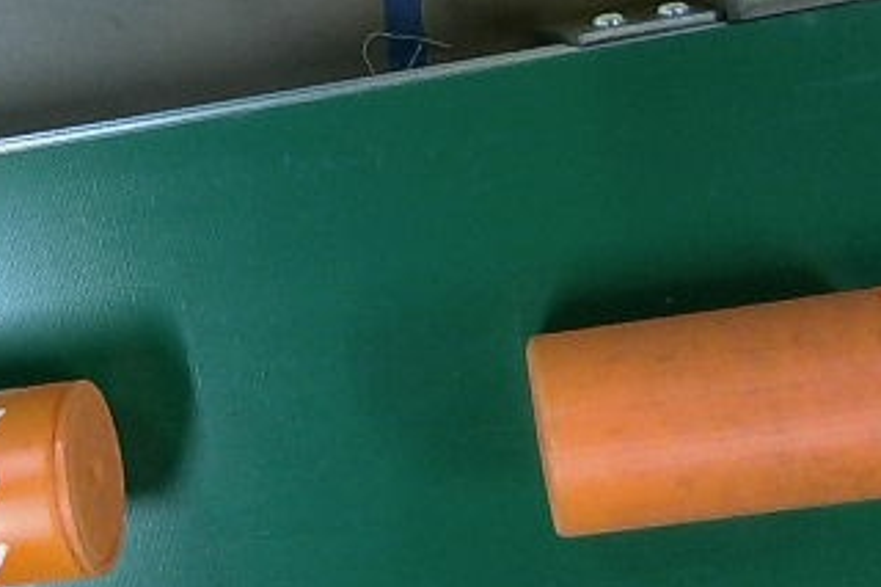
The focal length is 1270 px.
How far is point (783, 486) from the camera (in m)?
0.279
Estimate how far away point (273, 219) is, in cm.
30.4
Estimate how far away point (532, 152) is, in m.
0.298
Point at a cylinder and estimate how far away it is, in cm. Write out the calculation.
Location: (799, 403)
Opposite edges: (724, 312), (751, 514)
Span in the image = √((751 − 724)² + (514 − 312)²) = 204 px
Actual span ≈ 4.5 cm
Distance from the camera = focal length × actual span / span in the image = 1270 × 4.5 / 204 = 28.0 cm
